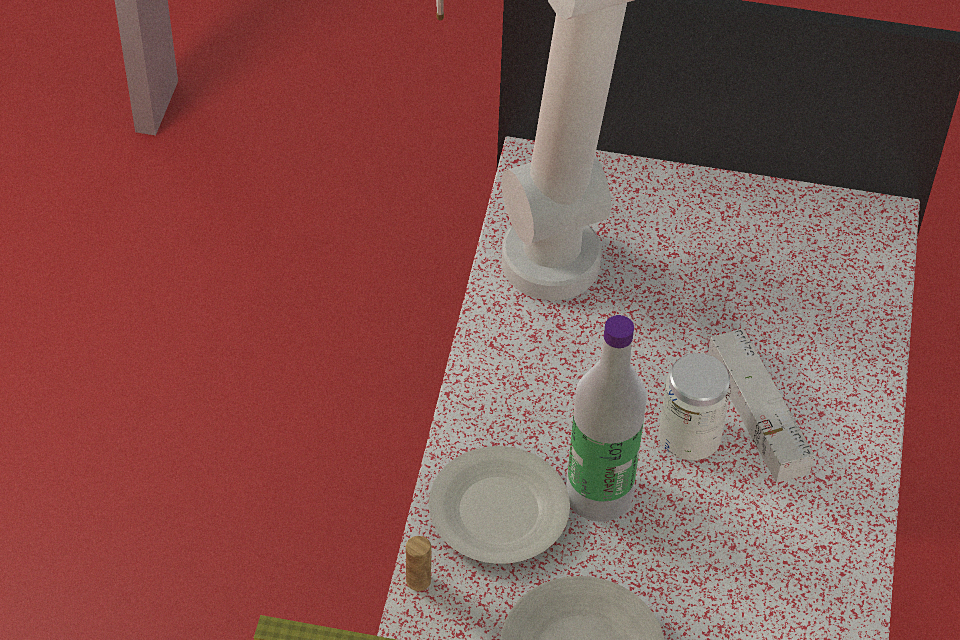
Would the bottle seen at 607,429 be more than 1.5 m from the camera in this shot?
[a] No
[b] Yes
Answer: b
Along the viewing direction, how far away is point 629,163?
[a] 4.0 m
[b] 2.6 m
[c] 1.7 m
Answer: b
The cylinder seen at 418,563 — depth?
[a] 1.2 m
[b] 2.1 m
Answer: b
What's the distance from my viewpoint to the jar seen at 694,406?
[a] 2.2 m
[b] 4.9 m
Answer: a
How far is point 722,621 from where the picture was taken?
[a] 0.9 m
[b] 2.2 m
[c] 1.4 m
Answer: b
